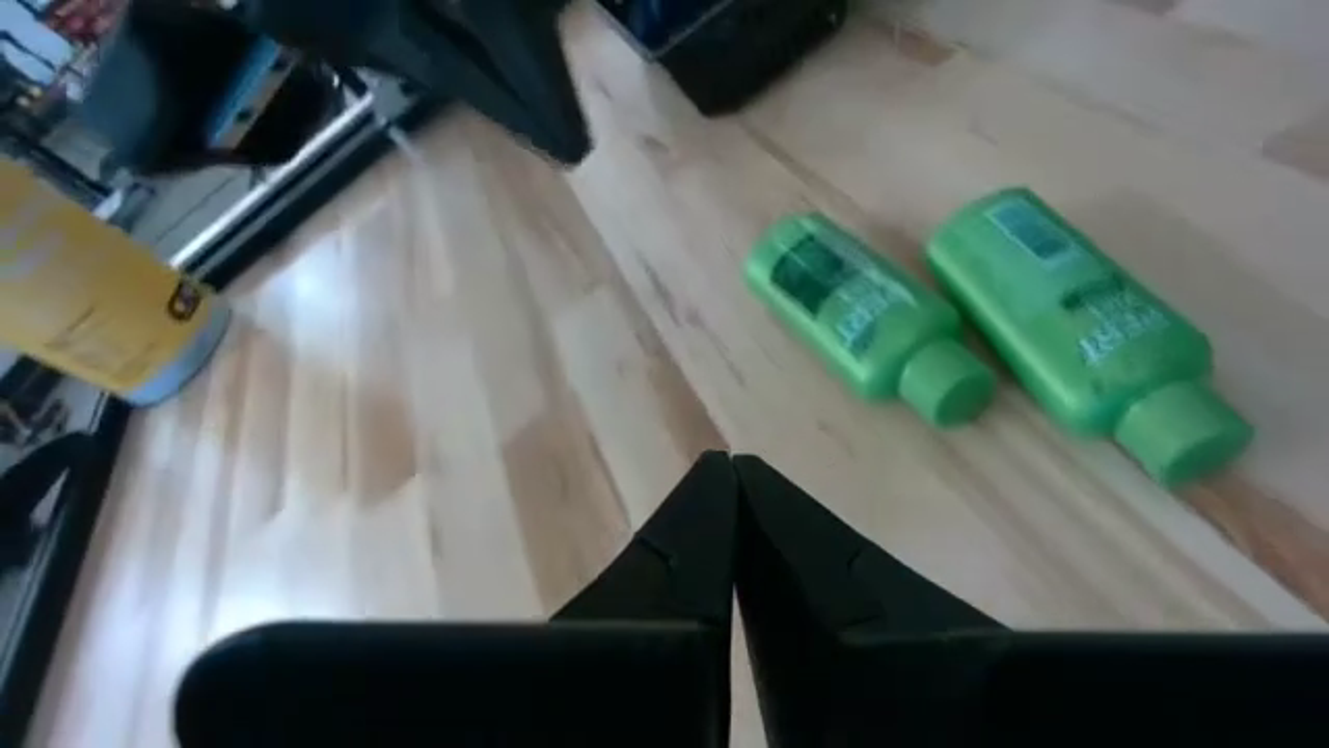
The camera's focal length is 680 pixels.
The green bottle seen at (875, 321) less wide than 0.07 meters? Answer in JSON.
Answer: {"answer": true}
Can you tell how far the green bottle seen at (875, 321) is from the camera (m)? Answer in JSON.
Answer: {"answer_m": 0.201}
